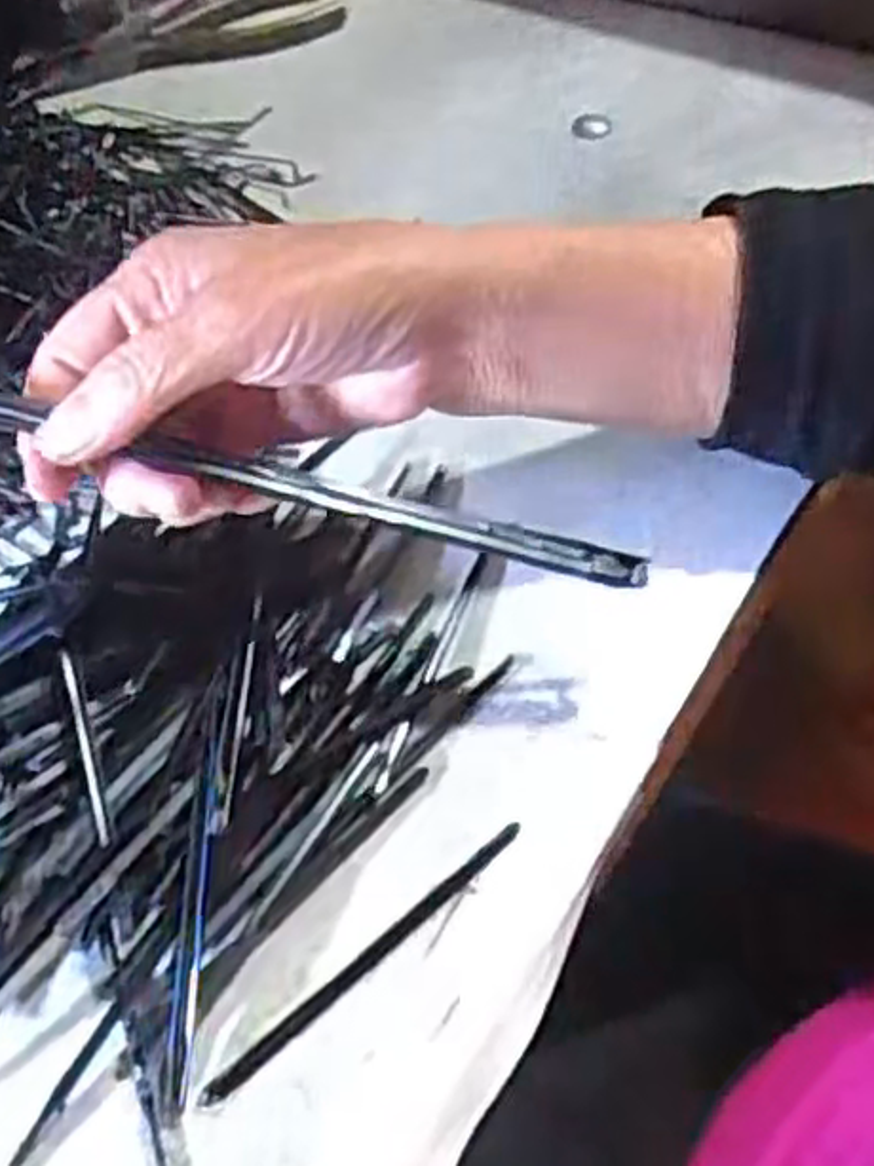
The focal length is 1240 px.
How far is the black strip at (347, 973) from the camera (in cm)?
30.0
